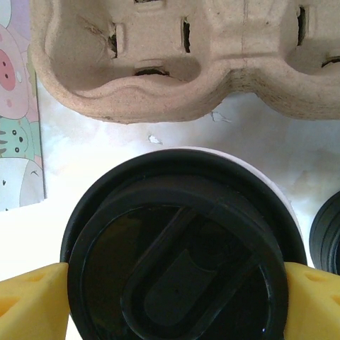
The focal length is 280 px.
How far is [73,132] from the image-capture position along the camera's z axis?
23.1cm

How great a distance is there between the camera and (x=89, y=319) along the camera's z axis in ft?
0.298

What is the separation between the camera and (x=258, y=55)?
12.6 cm

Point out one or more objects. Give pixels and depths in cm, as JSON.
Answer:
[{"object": "takeout coffee", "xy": [180, 262], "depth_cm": 8.7}]

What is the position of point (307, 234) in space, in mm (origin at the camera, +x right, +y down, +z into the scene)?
(99, 47, 198)

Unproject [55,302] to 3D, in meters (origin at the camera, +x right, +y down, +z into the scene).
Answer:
(-0.033, 0.038, 0.080)

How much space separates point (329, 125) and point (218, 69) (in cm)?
11.6

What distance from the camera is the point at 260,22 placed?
0.119 m

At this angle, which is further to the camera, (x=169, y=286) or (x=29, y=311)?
(x=169, y=286)

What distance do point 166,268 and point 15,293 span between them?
0.042 m

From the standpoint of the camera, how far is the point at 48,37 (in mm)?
139

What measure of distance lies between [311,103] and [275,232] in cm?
6.0

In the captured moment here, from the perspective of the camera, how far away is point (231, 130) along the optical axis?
20.6 centimetres

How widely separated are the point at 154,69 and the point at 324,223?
14.5 centimetres

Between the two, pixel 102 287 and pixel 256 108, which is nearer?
pixel 102 287

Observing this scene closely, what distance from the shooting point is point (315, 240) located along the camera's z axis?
185mm

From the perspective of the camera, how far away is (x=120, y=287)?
0.091 metres

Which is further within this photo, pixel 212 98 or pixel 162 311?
pixel 212 98
